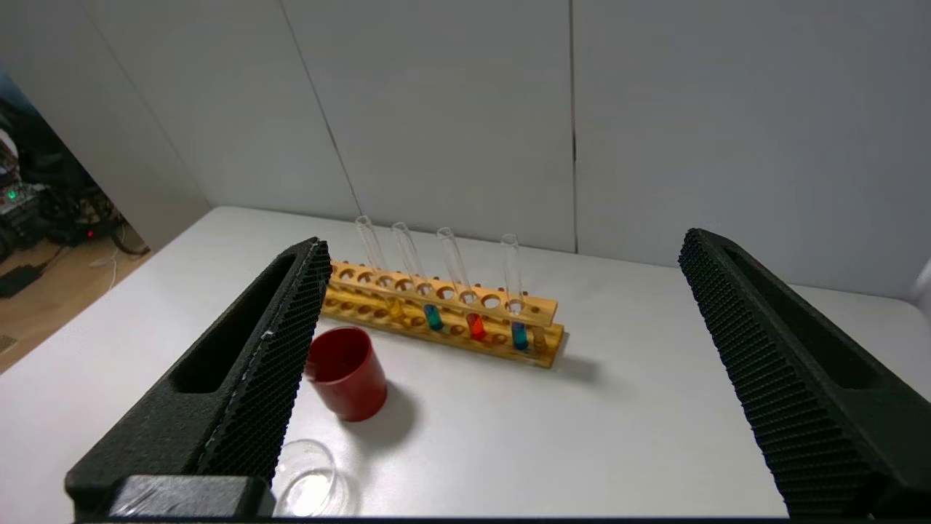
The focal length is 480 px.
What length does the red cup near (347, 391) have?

11.1 cm

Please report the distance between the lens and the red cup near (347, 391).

51.5 cm

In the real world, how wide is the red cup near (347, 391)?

7.1 cm

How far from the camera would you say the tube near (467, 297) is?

57.1 cm

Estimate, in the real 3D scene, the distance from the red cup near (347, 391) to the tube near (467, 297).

17.4 cm

